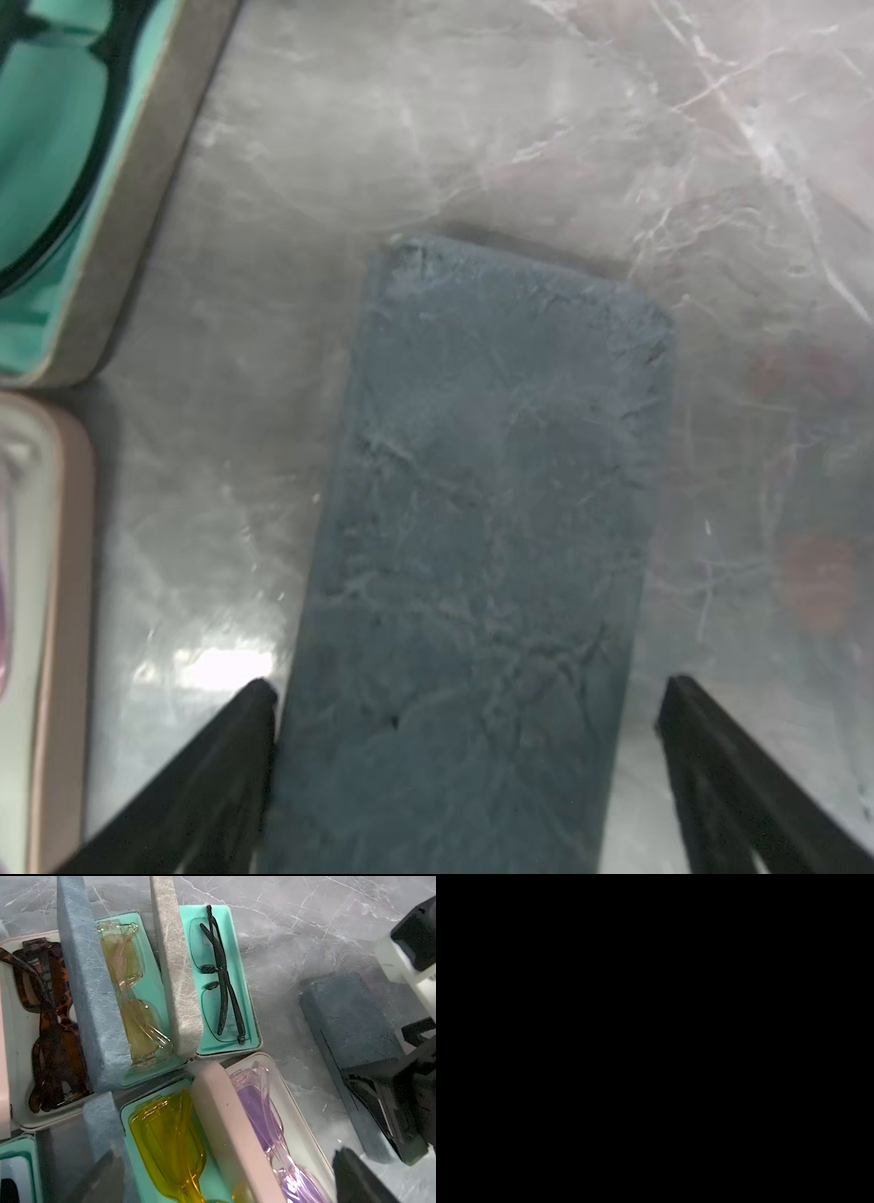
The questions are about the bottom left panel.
Along the direction of approach, how far does the open cases at (x=109, y=987) lie ahead of the tips?
1) 346 millimeters
2) 122 millimeters
3) 205 millimeters
2)
can u tell if the open cases at (x=109, y=987) is left or right of gripper
1) left
2) right
1)
